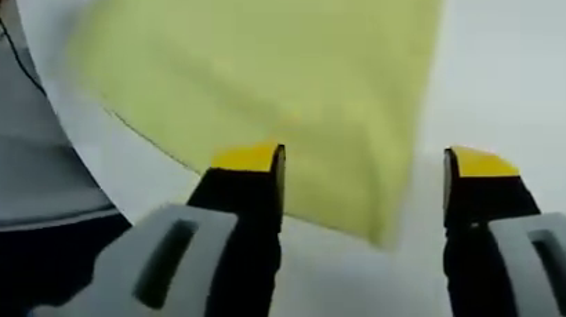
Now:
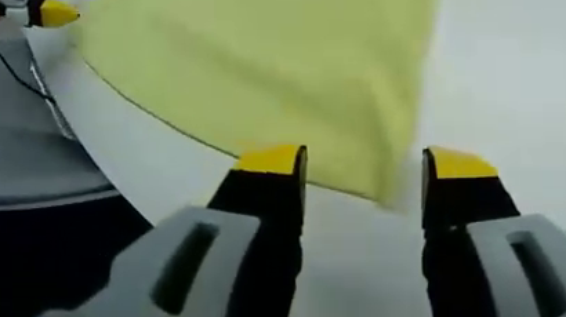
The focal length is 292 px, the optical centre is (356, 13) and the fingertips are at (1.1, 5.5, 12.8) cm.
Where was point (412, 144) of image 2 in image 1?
[406, 183]
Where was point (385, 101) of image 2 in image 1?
[381, 137]
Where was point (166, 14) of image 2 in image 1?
[161, 36]
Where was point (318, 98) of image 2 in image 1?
[312, 133]
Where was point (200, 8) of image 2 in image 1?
[194, 32]
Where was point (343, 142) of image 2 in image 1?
[334, 179]
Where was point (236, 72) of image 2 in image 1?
[230, 101]
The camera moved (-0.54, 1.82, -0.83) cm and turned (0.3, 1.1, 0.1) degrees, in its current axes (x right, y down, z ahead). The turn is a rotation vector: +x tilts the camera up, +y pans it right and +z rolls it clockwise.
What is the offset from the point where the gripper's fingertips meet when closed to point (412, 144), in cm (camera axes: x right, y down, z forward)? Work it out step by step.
Match in image 1: (406, 183)
Lens distortion: too large to triangulate
Depth by eye ≈ 13.0 cm
Right of the camera ≈ 2.7 cm
Down from the camera ≈ 6.4 cm
Offset = (right, down, depth) - fingertips = (2.7, 6.4, 13.0) - (1.1, 5.5, 12.8) = (1.6, 0.9, 0.2) cm
Would closing now pinch that exact spot? yes
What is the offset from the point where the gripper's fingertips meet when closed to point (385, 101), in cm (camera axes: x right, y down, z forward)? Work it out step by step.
Match in image 1: (381, 137)
Lens distortion: too large to triangulate
Depth by eye ≈ 14.3 cm
Right of the camera ≈ 1.5 cm
Down from the camera ≈ 4.5 cm
Offset = (right, down, depth) - fingertips = (1.5, 4.5, 14.3) - (1.1, 5.5, 12.8) = (0.4, -1.0, 1.5) cm
Would closing now pinch that exact spot? no
